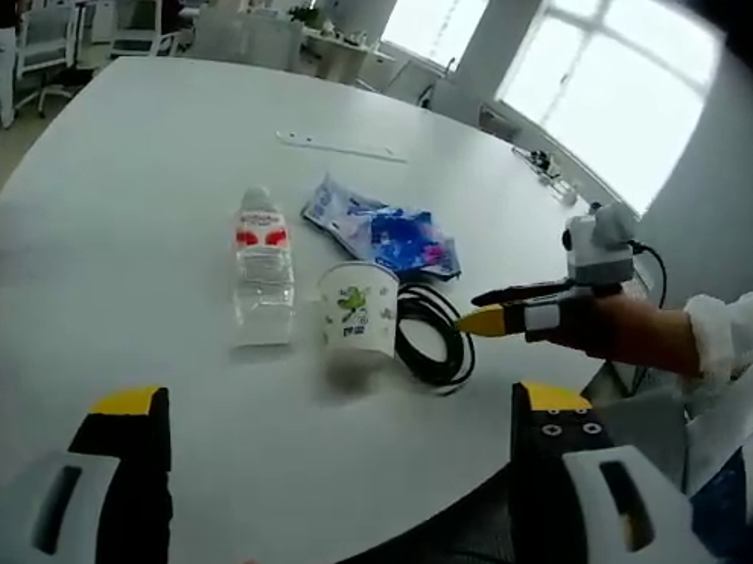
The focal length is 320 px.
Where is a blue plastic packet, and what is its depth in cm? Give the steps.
Position in the image: (397, 237)
Edge pixels: (306, 205), (457, 258)
Size in pixels = √((457 - 306)² + (258 - 205)²) = 160 px
True size ≈ 20.7 cm
Distance = focal length · true size / size in pixels = 320 · 20.7 / 160 = 41.4 cm
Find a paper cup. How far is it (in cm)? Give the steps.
Position in the image: (356, 291)
Edge pixels: (323, 318), (394, 318)
Size in pixels = 394 - 323 = 71 px
True size ≈ 5.8 cm
Distance = focal length · true size / size in pixels = 320 · 5.8 / 71 = 26.1 cm
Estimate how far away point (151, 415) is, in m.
0.077
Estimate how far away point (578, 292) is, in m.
0.231
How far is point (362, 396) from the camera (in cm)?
25.1
